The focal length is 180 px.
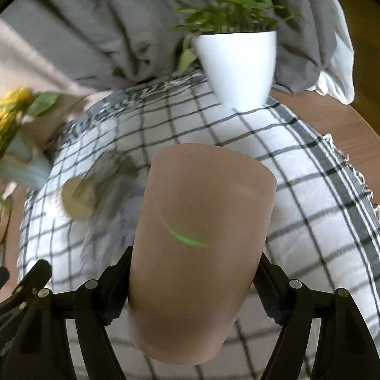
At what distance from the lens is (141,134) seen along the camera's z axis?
33.9 cm

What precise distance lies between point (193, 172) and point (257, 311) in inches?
6.56

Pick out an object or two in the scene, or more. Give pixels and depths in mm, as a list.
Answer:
- tan cup (199, 251): 71 mm

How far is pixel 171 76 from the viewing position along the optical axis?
385 millimetres

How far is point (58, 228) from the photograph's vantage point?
0.912ft

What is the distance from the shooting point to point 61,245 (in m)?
0.256

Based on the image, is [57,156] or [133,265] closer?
[133,265]

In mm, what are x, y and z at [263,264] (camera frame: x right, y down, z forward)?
(40, 40, 86)

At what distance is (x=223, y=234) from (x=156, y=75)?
45.8cm

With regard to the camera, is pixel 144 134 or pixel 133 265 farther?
pixel 144 134

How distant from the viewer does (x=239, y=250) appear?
0.074 metres

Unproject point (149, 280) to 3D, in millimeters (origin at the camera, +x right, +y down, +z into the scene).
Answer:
(-19, 41, 74)

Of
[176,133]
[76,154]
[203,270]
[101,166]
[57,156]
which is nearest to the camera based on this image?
[203,270]

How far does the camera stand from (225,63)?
8.77 inches

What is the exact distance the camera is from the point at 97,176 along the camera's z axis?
0.231 meters

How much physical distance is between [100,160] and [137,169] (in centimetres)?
6.5

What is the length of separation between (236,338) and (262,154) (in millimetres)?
241

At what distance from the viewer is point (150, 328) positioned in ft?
0.224
